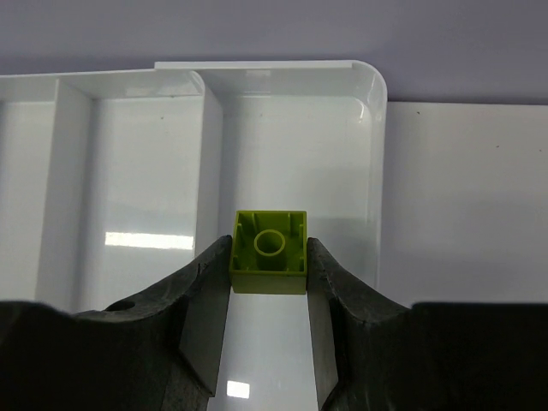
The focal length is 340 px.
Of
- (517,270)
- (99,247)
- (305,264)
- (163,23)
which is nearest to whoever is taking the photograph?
(305,264)

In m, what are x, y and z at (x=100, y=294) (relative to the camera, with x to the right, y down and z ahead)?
(-0.123, 0.062, 0.228)

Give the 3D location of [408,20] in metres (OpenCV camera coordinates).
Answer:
(0.059, -0.084, 0.153)

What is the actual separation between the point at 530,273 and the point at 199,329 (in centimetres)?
20.2

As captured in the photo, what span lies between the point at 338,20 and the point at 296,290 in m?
0.125

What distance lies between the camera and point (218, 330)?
0.377ft

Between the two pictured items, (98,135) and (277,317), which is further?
(98,135)

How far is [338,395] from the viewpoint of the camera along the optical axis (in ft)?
0.234

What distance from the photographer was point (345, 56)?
18.5 centimetres

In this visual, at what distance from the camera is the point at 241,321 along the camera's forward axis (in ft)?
0.707

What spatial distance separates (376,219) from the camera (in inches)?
7.72

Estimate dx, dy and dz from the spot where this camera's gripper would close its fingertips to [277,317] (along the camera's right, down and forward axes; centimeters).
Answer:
(0.3, 5.3, 6.4)

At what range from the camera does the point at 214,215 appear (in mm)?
218

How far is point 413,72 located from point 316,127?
66mm

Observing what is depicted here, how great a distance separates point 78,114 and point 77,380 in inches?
9.36

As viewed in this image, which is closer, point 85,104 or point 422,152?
point 422,152

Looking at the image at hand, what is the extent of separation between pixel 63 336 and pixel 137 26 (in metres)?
0.179

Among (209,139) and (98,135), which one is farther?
(98,135)

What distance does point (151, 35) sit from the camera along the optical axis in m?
0.181

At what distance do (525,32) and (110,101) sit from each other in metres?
0.253

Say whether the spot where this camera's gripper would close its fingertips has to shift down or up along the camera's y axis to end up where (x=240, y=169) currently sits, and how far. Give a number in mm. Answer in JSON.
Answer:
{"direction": "up", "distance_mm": 41}

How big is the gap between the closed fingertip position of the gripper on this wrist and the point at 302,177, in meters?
0.082

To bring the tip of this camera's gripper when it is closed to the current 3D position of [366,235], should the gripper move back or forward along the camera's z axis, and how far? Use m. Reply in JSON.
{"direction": "forward", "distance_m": 0.060}

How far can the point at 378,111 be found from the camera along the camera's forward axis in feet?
0.643

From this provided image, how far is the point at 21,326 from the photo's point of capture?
1.34 inches

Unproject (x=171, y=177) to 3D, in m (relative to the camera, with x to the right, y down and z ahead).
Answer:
(-0.075, -0.018, 0.230)

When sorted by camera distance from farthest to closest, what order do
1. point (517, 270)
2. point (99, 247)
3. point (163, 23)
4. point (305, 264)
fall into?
point (99, 247) → point (517, 270) → point (163, 23) → point (305, 264)
